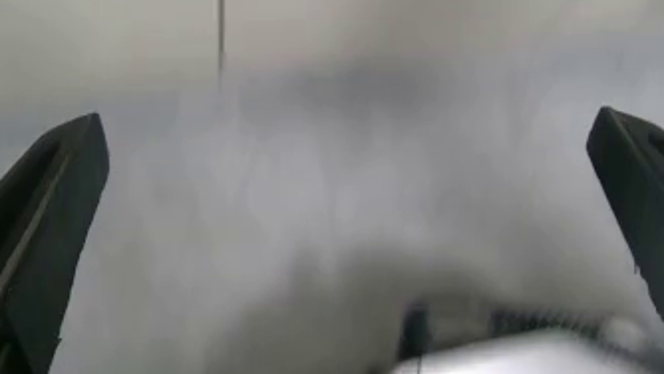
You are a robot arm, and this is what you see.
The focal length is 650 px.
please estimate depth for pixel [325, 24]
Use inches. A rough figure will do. 27 in
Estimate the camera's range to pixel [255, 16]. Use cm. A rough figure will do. 63 cm
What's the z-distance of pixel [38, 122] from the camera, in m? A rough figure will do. 0.80 m
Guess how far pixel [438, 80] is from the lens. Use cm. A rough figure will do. 92 cm
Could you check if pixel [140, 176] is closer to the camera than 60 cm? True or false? false
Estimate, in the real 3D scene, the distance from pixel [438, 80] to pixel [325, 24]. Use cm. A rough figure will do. 29 cm
